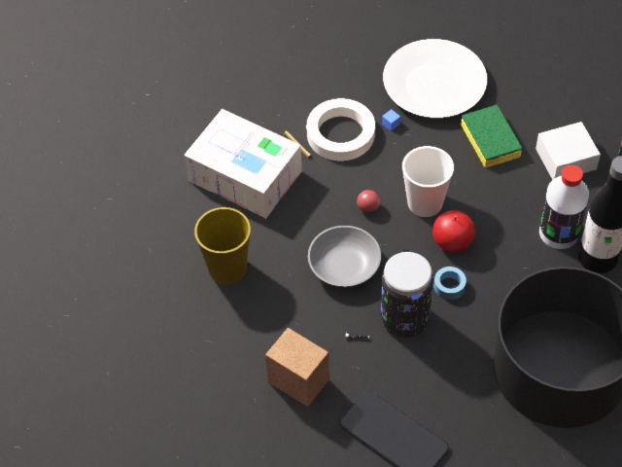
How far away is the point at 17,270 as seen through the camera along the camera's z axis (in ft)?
6.912

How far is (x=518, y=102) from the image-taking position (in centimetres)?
227.7

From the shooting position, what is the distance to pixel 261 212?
214.5 centimetres

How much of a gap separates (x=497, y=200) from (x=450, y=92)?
0.230 meters

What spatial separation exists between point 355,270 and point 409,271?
0.553 feet

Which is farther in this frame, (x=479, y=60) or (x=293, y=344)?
(x=479, y=60)

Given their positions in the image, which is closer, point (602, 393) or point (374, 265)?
point (602, 393)

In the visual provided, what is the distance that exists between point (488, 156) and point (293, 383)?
51.9 centimetres

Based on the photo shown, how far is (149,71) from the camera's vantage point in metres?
2.335

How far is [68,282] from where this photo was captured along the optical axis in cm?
209.2

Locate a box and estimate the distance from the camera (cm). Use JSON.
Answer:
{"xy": [297, 367], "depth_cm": 190.7}

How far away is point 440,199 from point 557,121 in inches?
11.04

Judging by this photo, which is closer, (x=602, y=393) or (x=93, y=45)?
(x=602, y=393)

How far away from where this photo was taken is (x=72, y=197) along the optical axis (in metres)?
2.186

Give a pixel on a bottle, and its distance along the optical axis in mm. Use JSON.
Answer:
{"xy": [564, 209], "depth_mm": 2025}

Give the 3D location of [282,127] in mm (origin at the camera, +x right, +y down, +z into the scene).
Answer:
(-47, -174, 2257)

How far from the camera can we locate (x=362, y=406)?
6.400ft

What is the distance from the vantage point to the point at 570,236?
2083mm

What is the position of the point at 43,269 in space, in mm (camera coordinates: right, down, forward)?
(-412, 56, 2107)
